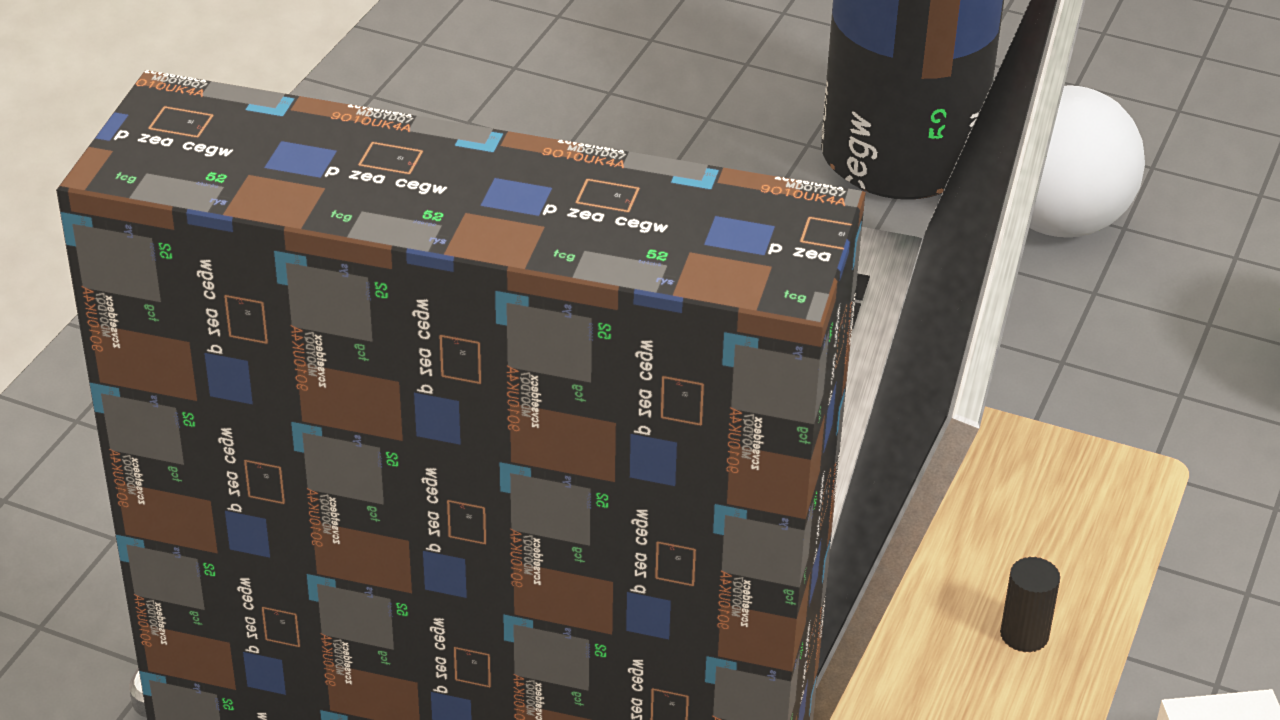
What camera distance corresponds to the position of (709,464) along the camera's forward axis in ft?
1.955

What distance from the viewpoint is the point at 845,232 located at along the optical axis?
23.03 inches

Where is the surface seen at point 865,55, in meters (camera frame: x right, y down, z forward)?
(0.096, -0.129, 1.031)

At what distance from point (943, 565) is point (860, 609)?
0.199 m

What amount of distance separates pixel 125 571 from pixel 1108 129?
1.655 ft

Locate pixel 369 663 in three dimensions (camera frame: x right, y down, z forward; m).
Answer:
(-0.075, 0.085, 0.678)

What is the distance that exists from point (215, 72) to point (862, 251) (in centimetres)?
169.8

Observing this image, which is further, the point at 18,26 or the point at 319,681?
the point at 18,26

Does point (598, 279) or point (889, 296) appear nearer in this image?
point (598, 279)

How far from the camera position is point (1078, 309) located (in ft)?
3.353

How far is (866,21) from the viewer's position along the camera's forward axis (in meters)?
1.021

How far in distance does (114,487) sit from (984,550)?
0.374 m

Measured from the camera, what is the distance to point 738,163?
1096 mm

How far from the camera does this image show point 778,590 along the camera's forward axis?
2.027 ft

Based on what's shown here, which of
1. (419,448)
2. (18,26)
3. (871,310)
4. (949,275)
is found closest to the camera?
(419,448)

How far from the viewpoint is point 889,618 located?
88.5 centimetres

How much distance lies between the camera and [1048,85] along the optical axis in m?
0.777
